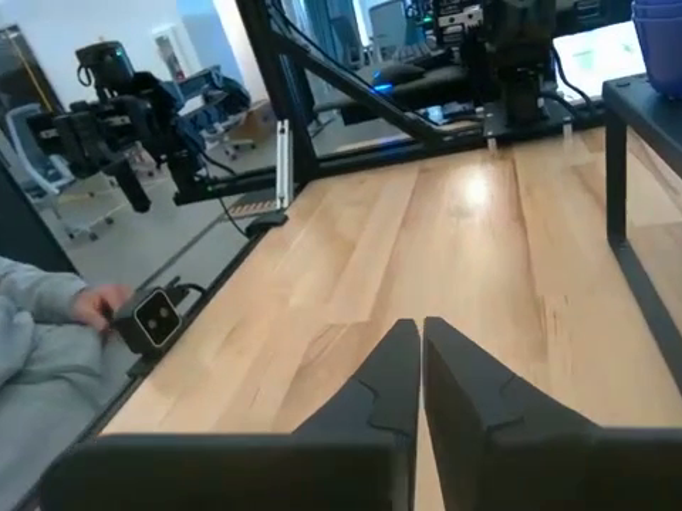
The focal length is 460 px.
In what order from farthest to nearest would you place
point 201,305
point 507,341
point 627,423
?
point 201,305
point 507,341
point 627,423

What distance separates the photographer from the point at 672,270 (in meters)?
0.331

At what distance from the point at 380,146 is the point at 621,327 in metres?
0.554

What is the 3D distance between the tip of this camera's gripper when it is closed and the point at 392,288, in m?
0.319

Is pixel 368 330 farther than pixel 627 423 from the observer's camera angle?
Yes

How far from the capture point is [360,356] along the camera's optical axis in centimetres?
35.5

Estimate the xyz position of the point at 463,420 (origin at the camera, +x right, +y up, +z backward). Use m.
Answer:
(0.019, -0.026, -0.070)

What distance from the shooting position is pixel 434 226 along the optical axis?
1.678 ft

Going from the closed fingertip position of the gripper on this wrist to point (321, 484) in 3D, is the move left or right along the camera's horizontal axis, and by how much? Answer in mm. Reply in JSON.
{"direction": "left", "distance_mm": 21}

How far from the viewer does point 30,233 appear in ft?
7.672

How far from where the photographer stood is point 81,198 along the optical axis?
14.018ft

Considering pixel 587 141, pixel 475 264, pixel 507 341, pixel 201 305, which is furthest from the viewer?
pixel 587 141

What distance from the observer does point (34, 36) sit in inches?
163.82

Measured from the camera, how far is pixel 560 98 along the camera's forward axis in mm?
660

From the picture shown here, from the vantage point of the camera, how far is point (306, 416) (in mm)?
319

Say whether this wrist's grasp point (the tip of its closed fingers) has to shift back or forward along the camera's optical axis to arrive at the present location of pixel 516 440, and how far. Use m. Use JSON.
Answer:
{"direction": "back", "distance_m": 0.053}

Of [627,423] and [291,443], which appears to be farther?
[627,423]

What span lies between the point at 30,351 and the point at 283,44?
57.2cm

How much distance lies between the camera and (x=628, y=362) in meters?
0.272

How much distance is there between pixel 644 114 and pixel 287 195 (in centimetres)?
53.6

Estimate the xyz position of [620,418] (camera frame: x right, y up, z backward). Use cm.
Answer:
(15.5, -9.1, -24.2)

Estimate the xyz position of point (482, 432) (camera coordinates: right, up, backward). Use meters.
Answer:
(0.020, -0.024, -0.062)

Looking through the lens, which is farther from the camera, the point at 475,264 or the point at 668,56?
the point at 475,264

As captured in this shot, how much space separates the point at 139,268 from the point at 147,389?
2985 mm

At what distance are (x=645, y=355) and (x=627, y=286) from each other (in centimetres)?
7.7

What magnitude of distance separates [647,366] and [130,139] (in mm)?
723

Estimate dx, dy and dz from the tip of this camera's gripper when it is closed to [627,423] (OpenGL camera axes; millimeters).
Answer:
(138, -73, -131)
